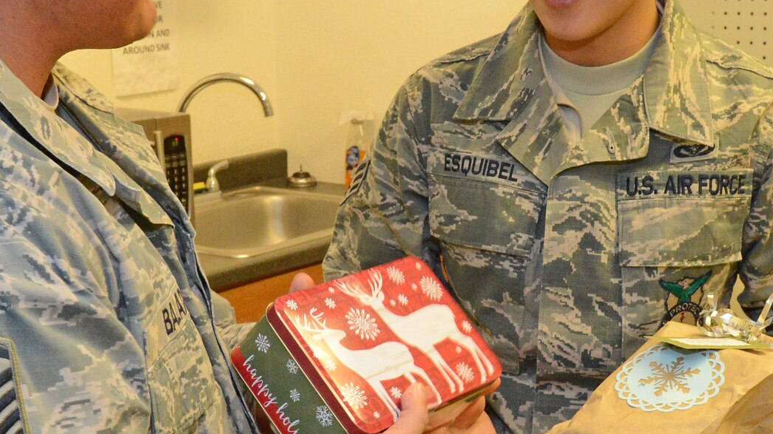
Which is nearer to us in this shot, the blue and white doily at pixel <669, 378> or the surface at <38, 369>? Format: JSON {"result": "surface at <38, 369>"}
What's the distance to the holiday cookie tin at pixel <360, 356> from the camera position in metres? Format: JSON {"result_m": 1.35}
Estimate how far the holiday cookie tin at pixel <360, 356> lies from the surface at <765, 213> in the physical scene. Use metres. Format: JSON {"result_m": 0.44}
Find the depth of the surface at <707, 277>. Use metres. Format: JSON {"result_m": 1.56}
